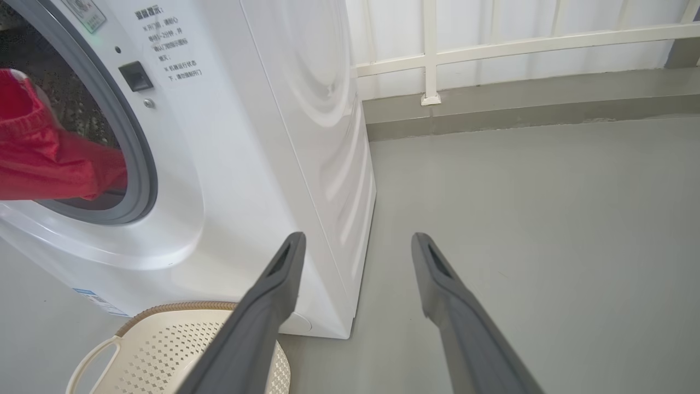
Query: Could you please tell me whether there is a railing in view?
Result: Yes, there is.
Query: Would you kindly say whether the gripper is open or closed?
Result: It's open.
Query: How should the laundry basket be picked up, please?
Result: Grip it by its handle or rim.
Query: If I drew a straight line from the white railing at pixel [492, 38] to the low kerb at pixel [519, 106], how long would it be in cm?
Result: 26.5
Query: Depth estimate for the low kerb at pixel [519, 106], please. [cm]
Result: 83.7
